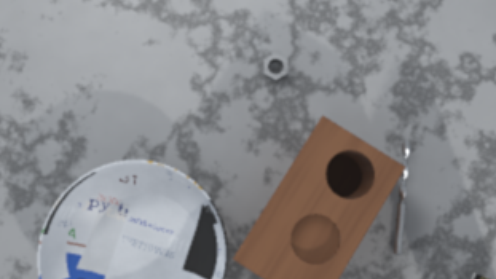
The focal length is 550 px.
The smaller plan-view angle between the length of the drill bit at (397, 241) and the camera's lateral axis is 83°.
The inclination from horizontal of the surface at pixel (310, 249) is 1°.
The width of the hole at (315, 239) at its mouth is 1 in.
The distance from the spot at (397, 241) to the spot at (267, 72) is 5 in.
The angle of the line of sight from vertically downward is 6°.
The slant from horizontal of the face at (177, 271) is 0°.
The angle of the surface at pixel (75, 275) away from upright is 50°.
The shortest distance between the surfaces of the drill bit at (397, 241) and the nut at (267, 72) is 3 in.
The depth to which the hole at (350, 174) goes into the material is 2 in.
